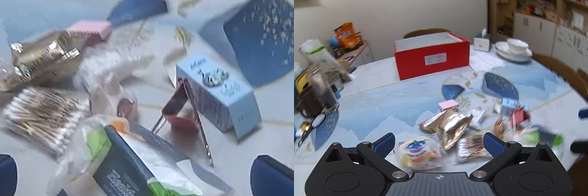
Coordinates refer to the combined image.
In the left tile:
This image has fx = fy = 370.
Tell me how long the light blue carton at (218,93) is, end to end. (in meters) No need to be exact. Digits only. 0.09
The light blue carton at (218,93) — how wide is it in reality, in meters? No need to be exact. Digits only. 0.05
